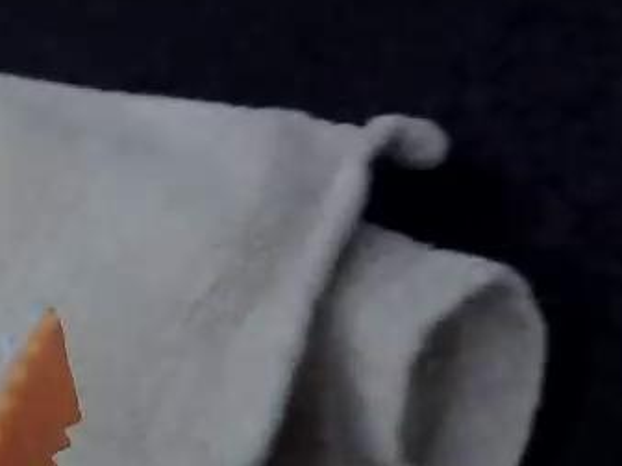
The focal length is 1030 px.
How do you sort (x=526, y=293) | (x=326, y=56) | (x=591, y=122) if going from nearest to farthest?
(x=526, y=293)
(x=591, y=122)
(x=326, y=56)

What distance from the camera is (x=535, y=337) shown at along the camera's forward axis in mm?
175

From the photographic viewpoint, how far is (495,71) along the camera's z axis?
205 millimetres

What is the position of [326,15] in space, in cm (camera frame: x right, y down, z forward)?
(0.3, -4.9, 23.1)

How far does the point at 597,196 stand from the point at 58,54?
15.8 centimetres

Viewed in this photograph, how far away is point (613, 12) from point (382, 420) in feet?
0.311

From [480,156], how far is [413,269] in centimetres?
4.1

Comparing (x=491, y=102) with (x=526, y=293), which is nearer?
(x=526, y=293)

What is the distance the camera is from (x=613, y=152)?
0.188m

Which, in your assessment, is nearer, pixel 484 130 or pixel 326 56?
pixel 484 130

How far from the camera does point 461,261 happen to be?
16.9 centimetres

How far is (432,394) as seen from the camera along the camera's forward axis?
17.8 cm

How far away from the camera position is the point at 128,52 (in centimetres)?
25.9

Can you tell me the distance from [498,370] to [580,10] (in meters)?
0.076

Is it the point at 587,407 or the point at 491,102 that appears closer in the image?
the point at 587,407

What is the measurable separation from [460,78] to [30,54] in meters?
0.135

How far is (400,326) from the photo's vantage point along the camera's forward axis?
0.164 metres

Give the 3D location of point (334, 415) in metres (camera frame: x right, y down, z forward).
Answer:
(0.004, 0.031, 0.171)

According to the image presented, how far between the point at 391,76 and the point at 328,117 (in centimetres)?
1.6

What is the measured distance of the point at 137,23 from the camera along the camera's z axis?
0.261m

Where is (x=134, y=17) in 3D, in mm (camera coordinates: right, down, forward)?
(-48, -56, 263)

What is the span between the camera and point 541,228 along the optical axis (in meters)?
0.190

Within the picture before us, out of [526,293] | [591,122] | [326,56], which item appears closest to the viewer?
[526,293]
